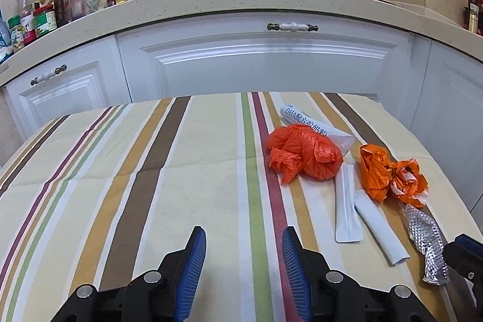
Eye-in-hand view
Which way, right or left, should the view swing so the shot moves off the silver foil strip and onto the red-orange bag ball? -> Left
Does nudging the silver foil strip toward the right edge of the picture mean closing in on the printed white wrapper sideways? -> No
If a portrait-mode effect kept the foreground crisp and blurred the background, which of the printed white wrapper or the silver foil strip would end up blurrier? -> The printed white wrapper
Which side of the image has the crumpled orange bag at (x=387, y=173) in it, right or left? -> Right
